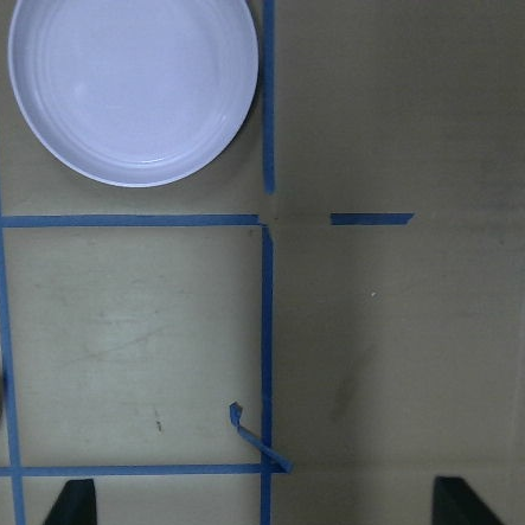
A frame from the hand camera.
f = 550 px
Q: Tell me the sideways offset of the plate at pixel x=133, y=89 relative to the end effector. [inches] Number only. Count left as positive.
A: 3.5
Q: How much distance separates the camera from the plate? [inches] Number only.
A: 18.2
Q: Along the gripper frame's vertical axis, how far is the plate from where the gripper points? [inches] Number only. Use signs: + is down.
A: -7.5
